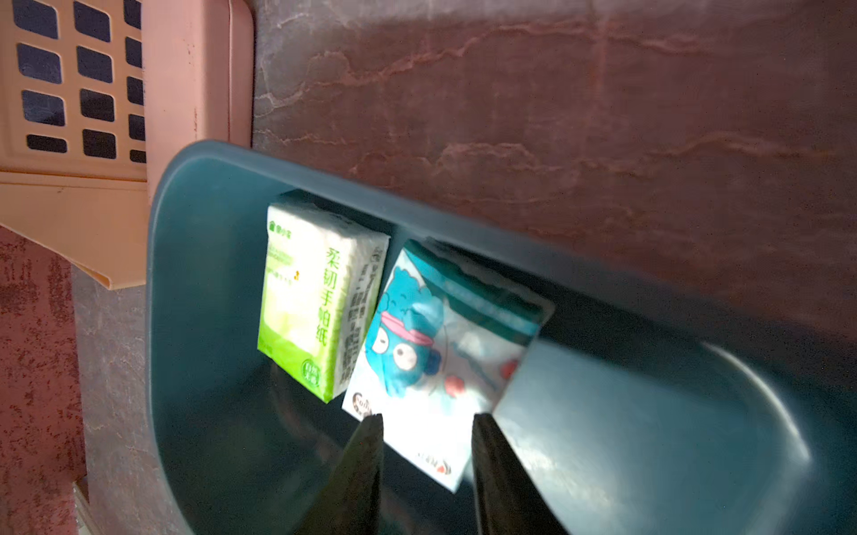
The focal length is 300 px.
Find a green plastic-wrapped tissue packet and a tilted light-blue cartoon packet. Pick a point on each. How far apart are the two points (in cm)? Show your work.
Green plastic-wrapped tissue packet: pixel (301, 296), depth ≈ 13.3 cm
Tilted light-blue cartoon packet: pixel (445, 333), depth ≈ 10.2 cm
Offset across the image ≈ 6.2 cm
Depth offset = 13.3 - 10.2 = 3.1 cm
Straight-line distance = sqrt(offset across the image^2 + depth offset^2) = sqrt(6.2^2 + 3.1^2) = 6.9 cm
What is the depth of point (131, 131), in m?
0.19
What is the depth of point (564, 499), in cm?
11.7
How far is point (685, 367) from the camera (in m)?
0.10
